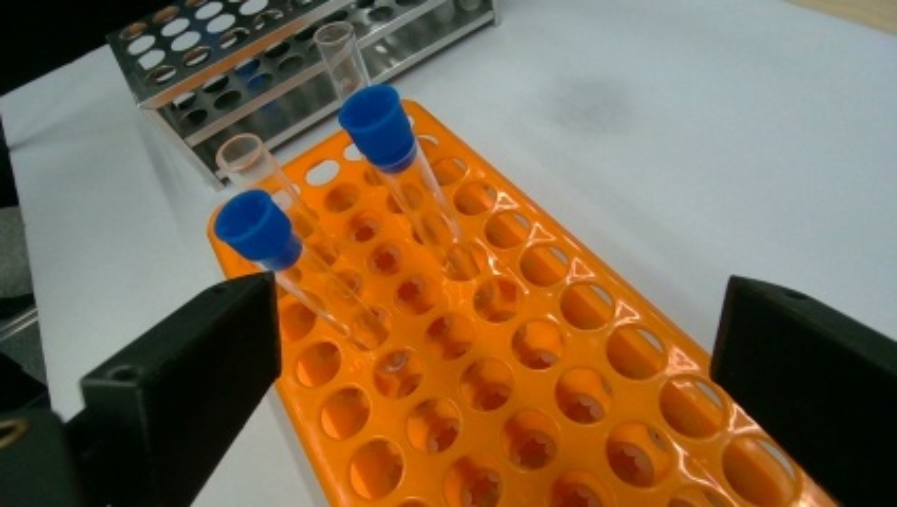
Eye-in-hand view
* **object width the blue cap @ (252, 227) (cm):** 1.4
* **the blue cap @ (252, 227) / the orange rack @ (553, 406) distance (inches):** 4.1
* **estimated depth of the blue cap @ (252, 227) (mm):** 116
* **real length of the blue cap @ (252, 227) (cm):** 2.2
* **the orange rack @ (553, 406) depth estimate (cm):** 14.7
